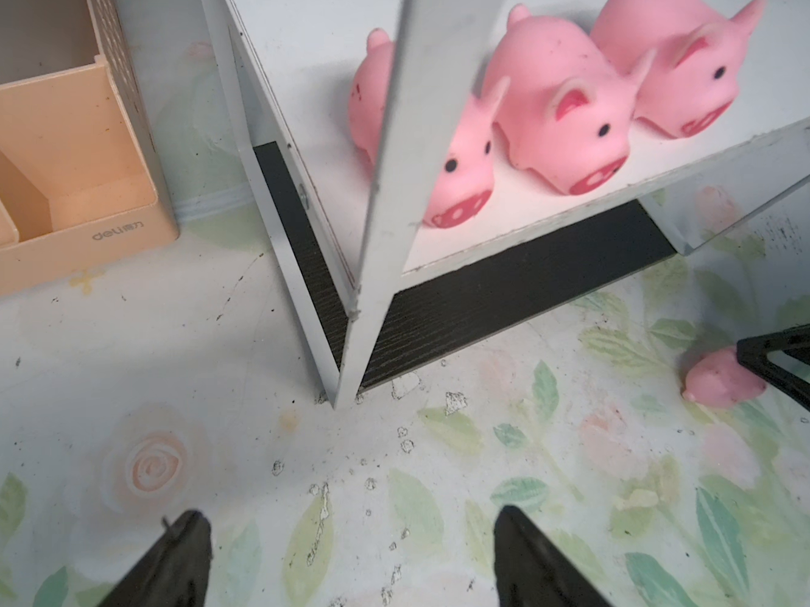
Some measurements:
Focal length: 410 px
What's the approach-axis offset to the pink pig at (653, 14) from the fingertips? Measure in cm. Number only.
7.5
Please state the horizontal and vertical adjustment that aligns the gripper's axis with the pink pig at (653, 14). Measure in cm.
8.7 to the right; 9.9 up
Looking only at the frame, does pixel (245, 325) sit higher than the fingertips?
yes
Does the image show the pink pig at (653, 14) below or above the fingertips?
above
